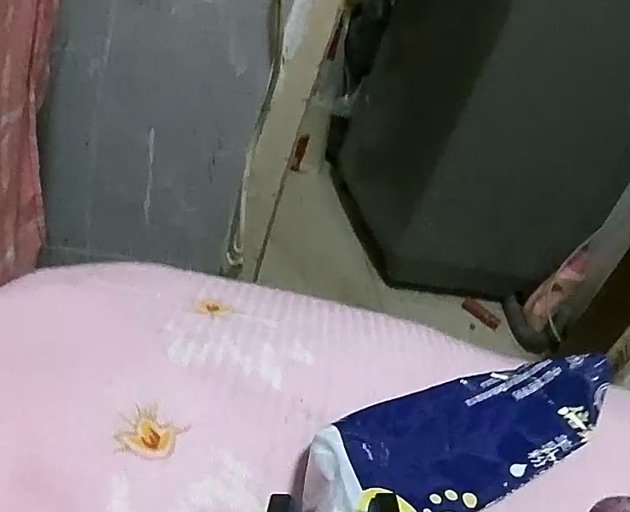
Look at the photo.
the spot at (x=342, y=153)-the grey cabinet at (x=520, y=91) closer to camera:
The grey cabinet at (x=520, y=91).
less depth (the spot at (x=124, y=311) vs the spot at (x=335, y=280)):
The spot at (x=124, y=311).
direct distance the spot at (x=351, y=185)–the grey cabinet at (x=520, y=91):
54.5 centimetres.
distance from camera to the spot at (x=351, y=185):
132.7 centimetres.
